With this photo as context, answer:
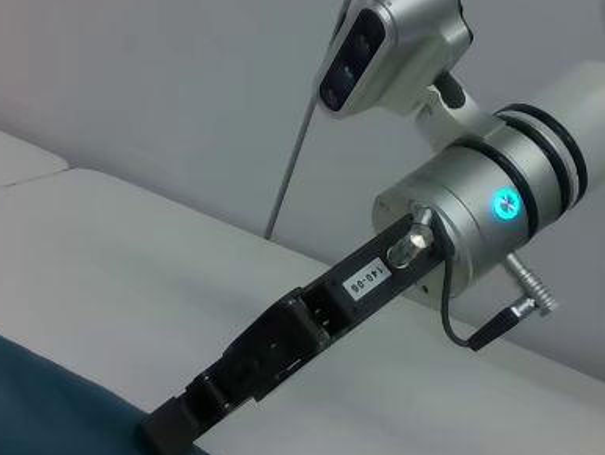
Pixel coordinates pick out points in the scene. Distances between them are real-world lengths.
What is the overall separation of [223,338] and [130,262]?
109mm

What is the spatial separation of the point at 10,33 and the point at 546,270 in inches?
20.54

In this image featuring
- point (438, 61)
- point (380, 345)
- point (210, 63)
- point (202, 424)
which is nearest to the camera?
point (202, 424)

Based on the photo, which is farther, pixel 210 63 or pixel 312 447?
pixel 210 63

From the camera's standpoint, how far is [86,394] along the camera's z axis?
18.45 inches

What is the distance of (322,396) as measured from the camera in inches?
23.03

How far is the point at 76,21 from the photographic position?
2.802 feet

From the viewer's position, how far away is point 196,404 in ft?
1.40

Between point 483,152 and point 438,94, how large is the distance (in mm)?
63

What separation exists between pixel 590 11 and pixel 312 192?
0.27 metres

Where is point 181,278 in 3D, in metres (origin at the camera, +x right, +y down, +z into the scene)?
(-0.088, 0.037, 0.687)

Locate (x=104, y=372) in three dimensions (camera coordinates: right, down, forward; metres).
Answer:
(-0.108, 0.079, 0.518)

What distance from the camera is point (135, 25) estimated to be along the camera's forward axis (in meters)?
0.84

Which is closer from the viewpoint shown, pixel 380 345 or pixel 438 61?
pixel 438 61

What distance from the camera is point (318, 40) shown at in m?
0.80

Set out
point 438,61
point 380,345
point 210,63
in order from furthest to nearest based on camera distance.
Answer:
point 210,63 → point 380,345 → point 438,61

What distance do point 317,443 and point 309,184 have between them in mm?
345

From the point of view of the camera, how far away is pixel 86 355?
0.53 metres

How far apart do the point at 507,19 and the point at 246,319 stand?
0.32 m

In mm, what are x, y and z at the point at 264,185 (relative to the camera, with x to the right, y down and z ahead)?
(-34, -37, 845)

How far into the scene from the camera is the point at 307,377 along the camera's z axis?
60.4cm

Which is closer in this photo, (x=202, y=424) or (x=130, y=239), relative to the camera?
(x=202, y=424)

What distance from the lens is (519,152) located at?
0.46 metres
